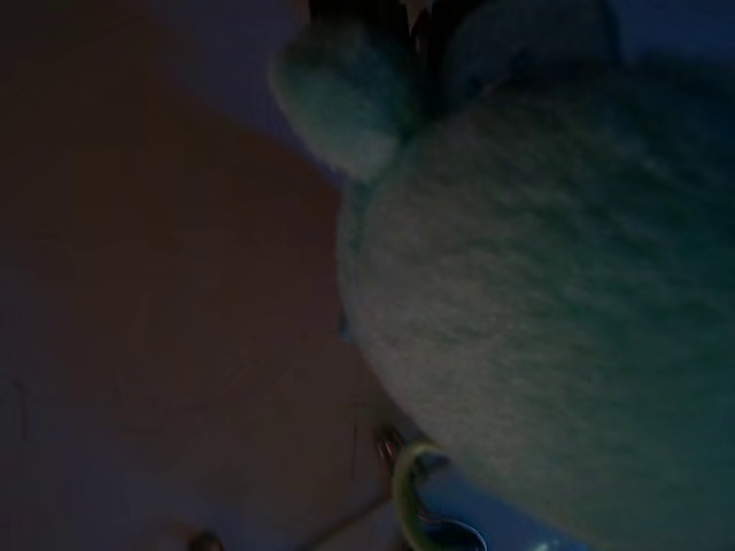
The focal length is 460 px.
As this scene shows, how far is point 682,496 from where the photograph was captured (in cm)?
5.7

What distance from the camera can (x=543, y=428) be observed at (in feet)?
0.20

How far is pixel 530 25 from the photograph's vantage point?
6.1cm

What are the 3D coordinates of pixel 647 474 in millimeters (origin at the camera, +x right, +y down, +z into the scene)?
(36, 25, 58)

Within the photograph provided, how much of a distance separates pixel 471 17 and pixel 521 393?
0.05 metres

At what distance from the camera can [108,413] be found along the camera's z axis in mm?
117

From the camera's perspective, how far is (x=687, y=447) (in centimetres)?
5.5

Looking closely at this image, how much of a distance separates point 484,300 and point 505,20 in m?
0.04

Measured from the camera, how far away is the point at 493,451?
6.8 cm

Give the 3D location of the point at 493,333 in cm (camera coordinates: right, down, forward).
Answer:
(1.7, 0.7, 6.1)

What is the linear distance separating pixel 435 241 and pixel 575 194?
0.73 inches

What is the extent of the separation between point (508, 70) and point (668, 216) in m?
0.03

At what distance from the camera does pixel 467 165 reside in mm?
62

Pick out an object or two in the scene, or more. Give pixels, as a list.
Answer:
- small yellowish ring [404,483]

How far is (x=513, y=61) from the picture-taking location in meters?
0.06
